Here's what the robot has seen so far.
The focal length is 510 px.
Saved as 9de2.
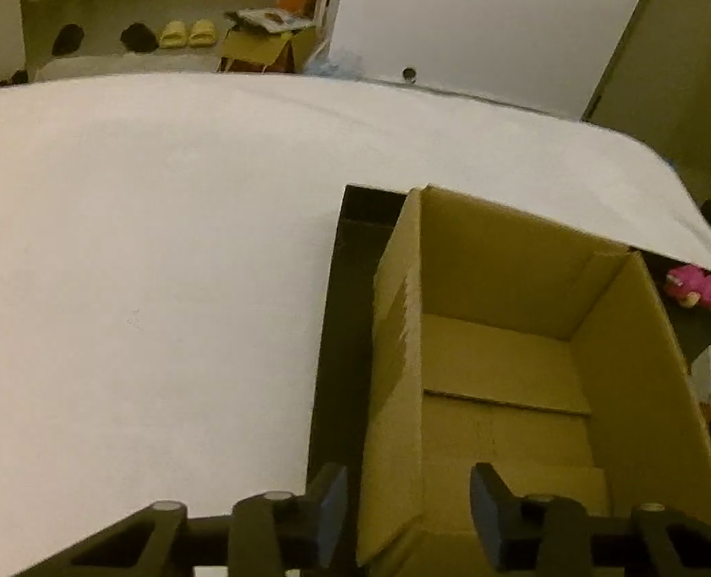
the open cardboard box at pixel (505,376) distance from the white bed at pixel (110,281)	275 mm.
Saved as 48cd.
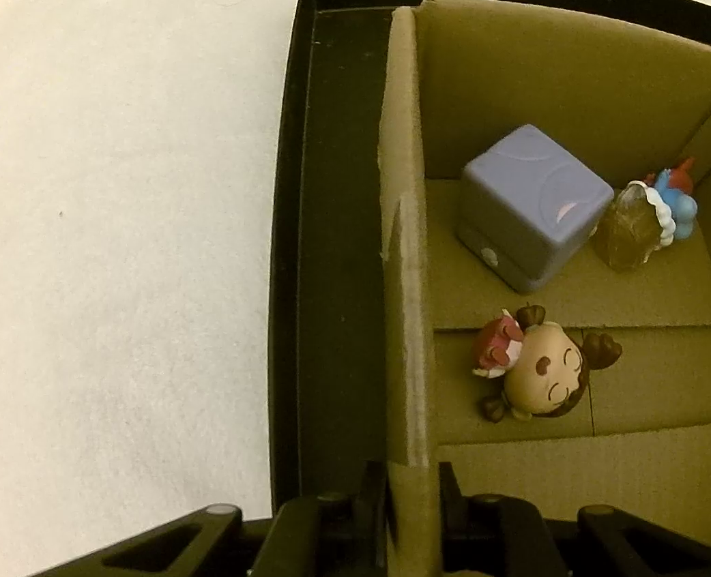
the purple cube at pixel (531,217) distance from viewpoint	141 mm.
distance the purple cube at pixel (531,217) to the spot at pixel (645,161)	79 mm.
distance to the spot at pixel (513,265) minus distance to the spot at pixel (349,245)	-28 mm.
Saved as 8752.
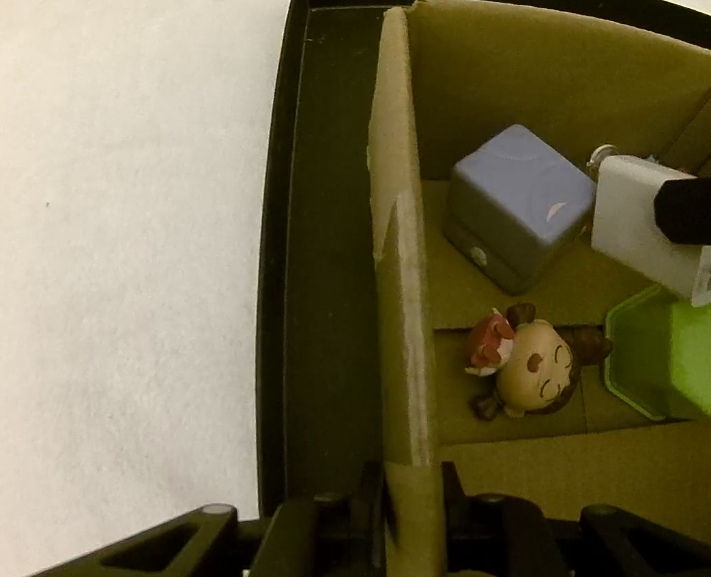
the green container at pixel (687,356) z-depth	142 mm.
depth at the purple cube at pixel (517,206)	147 mm.
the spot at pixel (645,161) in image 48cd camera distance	175 mm.
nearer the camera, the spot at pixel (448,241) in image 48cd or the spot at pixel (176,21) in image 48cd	The spot at pixel (448,241) in image 48cd.
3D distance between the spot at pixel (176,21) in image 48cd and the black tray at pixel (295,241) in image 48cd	163 mm.
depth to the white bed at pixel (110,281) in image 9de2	332 mm.
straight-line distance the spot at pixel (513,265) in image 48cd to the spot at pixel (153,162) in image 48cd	160 mm.
